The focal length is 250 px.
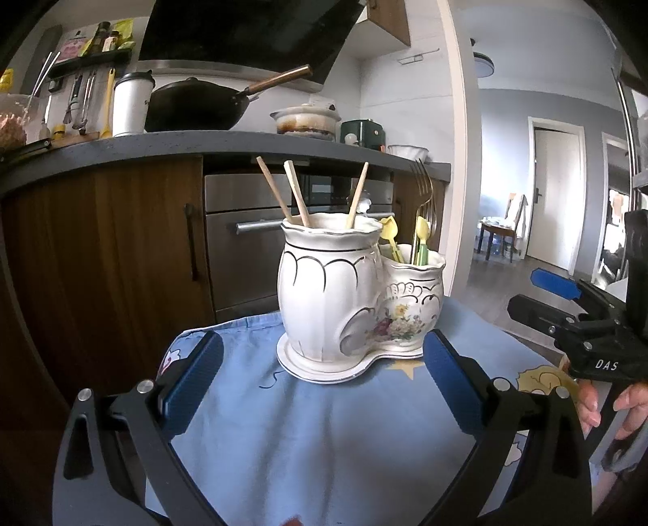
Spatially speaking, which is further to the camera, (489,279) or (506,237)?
(506,237)

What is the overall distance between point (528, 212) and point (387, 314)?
3.55 metres

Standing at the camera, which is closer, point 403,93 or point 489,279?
point 403,93

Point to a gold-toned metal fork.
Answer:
(423, 190)

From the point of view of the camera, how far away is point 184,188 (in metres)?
0.40

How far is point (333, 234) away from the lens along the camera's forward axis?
171mm

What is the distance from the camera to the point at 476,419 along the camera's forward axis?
0.06 meters

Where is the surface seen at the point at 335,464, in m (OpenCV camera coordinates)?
(0.011, 0.144, 0.139)

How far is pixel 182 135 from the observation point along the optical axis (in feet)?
1.11

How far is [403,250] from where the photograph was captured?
0.28 metres

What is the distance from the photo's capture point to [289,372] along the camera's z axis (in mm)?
215

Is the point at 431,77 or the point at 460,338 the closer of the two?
the point at 460,338

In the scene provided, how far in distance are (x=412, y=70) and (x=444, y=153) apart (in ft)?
1.72

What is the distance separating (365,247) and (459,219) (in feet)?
3.39

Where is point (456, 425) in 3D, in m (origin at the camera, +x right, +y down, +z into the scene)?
(0.121, 0.141, 0.163)

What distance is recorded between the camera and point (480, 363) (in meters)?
0.24

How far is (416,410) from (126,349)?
20.87 inches

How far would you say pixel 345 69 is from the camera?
113.9cm
